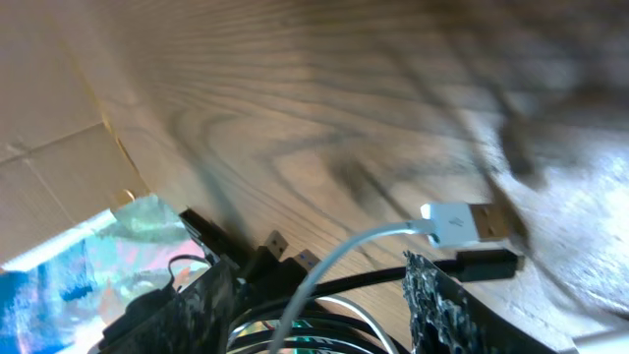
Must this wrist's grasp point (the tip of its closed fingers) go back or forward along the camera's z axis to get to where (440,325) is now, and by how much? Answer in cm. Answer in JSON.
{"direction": "back", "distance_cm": 2.2}

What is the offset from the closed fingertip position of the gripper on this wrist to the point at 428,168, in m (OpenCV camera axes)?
(0.049, -0.038, 0.038)

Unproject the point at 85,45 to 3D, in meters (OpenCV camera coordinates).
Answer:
(-0.369, -0.212, 0.516)

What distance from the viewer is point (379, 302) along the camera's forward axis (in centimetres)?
22.3

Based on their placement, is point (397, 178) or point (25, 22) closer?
point (397, 178)

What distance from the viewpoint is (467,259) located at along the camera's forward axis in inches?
4.56

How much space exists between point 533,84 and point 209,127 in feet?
0.836

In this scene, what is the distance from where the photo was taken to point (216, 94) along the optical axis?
0.246 m

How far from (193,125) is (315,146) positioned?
187 mm

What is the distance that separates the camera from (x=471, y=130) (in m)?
0.111

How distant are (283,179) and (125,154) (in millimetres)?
730

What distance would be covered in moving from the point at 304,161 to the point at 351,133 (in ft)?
0.172

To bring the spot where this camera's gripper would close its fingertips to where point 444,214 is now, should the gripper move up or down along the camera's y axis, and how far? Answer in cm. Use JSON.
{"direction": "up", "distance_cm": 2.0}

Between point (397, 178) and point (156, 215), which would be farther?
point (156, 215)

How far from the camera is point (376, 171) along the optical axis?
0.157 metres

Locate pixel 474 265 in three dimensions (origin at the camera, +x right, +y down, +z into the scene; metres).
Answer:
(0.058, 0.032, 0.114)

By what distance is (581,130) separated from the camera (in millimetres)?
87

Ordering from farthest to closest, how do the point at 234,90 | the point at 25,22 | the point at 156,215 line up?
1. the point at 156,215
2. the point at 25,22
3. the point at 234,90

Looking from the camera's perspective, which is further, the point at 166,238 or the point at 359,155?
the point at 166,238

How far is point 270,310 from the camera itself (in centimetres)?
15.0

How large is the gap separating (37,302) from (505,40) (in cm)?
103.6

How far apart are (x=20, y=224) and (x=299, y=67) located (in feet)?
2.788

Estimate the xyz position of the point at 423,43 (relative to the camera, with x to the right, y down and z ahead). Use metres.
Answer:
(0.038, -0.045, 0.107)

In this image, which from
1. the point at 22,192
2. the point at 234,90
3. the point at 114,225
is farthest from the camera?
the point at 114,225

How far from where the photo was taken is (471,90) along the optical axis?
0.340 feet

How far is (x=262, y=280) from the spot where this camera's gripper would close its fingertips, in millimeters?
71

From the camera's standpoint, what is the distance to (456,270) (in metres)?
0.115
